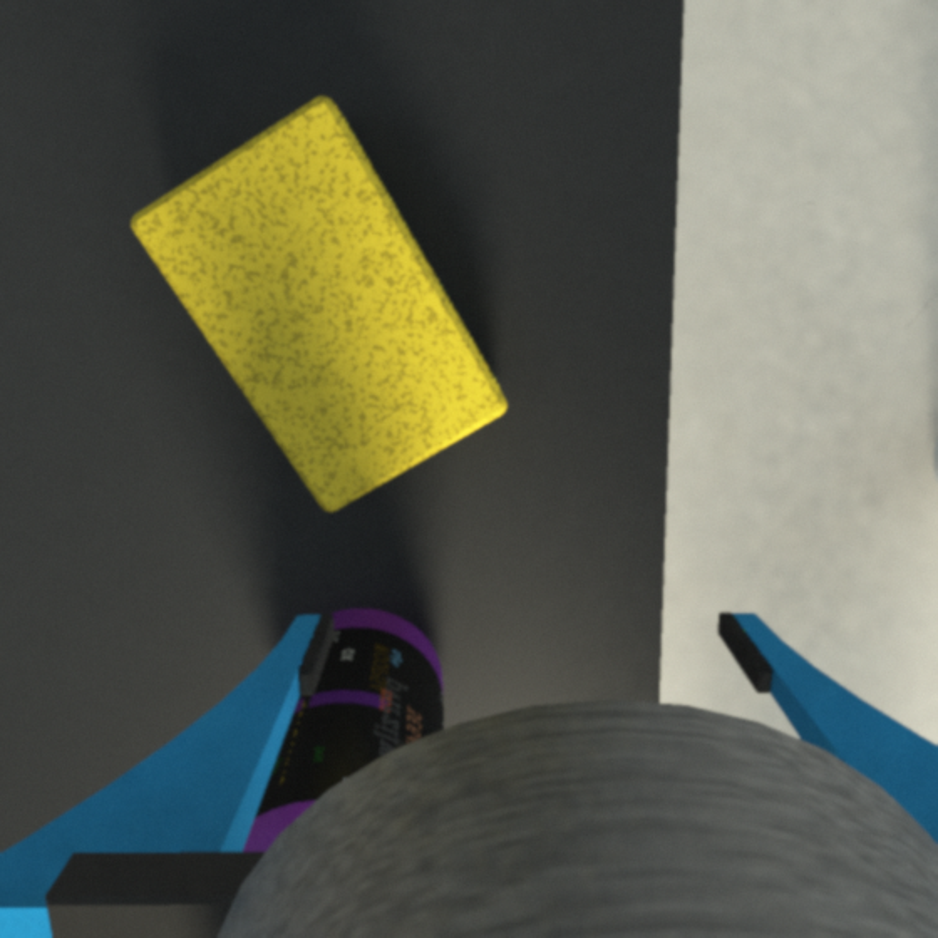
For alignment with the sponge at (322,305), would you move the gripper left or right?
left
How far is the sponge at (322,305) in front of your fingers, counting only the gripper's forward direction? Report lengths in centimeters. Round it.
~11 centimeters
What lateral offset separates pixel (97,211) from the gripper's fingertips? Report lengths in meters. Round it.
left 0.13 meters
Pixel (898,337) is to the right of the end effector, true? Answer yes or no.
yes
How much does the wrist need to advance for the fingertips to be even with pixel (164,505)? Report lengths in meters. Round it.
~0.14 meters
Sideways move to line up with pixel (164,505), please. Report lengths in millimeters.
left 119 millimeters
